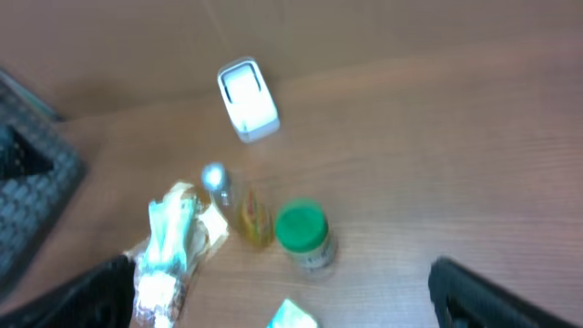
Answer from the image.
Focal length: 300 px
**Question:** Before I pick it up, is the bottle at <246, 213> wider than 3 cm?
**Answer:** Yep.

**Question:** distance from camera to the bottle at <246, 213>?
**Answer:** 37.6 cm.

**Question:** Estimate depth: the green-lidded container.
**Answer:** 35.1 cm.

